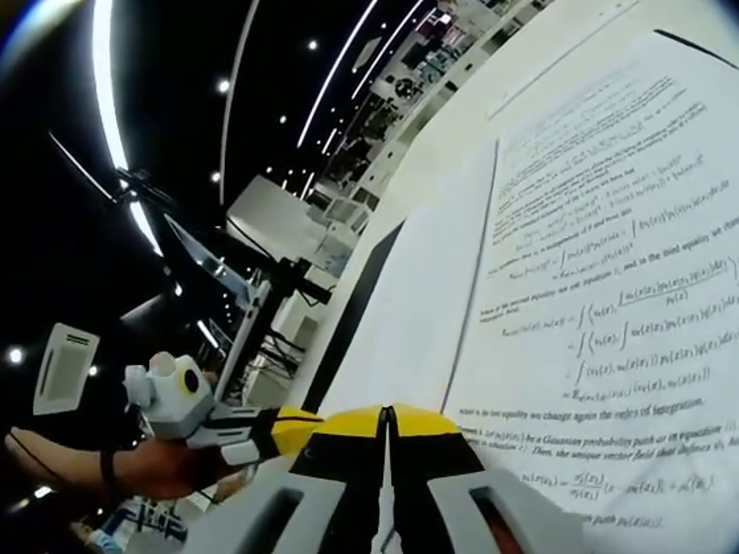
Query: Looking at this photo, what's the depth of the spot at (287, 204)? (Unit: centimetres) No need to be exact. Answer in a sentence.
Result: From where the picture was taken, the spot at (287, 204) is about 452 cm away.
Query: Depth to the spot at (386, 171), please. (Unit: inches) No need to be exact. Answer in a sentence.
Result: Looking through the camera, the spot at (386, 171) is about 102 in away.
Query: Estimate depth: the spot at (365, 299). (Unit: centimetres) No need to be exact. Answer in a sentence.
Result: The range from the camera to the spot at (365, 299) is 34 cm.
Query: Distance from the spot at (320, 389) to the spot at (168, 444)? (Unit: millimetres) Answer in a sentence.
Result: Between the spot at (168, 444) and the spot at (320, 389), the distance is 189 mm.
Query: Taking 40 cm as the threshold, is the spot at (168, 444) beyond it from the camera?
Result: no
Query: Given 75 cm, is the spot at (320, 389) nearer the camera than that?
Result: yes
